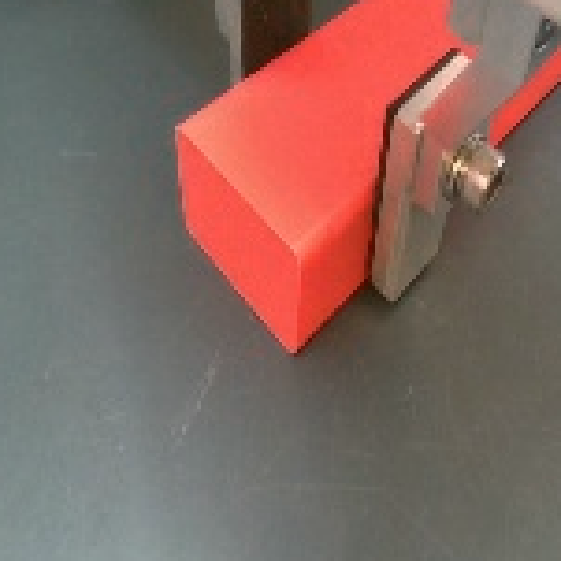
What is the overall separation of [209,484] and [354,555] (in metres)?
0.03

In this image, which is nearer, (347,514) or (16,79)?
(347,514)

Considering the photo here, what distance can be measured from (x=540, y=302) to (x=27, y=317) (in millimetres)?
122

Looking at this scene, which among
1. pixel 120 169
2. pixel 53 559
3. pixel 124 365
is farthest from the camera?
pixel 120 169

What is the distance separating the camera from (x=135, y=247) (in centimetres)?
14.6

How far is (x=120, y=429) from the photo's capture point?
122 millimetres

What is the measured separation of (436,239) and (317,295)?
33 mm

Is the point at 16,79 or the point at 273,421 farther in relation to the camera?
the point at 16,79

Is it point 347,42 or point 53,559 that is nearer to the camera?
point 53,559

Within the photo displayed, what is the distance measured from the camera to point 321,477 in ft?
0.39

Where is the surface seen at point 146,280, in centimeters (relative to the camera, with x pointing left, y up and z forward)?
(3.2, 0.0, 14.1)

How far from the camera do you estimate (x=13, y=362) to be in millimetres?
128

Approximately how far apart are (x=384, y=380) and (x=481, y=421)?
22 millimetres

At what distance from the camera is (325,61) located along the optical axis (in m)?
0.14

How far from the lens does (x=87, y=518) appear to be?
0.11 metres

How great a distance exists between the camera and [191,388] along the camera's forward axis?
12.7 cm

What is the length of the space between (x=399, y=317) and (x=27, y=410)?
0.276ft

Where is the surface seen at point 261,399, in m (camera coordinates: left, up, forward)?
(0.004, -0.019, 0.126)

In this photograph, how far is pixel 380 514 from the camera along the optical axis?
0.11 m

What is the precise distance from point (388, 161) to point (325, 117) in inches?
0.90

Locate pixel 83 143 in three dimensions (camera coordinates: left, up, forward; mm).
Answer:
(54, 28, 163)

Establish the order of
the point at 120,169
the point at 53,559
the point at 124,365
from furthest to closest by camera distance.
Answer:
the point at 120,169 > the point at 124,365 > the point at 53,559

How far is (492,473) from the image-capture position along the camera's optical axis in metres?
0.12
